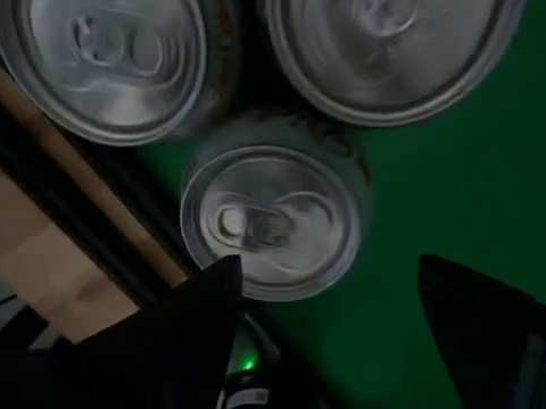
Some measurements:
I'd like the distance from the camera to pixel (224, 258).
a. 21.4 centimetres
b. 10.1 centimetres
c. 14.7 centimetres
b. 10.1 centimetres
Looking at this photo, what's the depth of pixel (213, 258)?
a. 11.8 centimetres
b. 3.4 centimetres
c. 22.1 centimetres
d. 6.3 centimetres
a. 11.8 centimetres
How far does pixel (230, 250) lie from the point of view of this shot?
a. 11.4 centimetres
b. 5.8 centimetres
a. 11.4 centimetres
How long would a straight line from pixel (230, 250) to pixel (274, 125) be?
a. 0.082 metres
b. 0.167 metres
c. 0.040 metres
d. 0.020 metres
c. 0.040 metres
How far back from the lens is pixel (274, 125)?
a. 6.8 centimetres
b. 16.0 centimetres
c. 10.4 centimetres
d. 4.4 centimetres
c. 10.4 centimetres
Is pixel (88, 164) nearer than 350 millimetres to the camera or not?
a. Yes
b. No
a. Yes
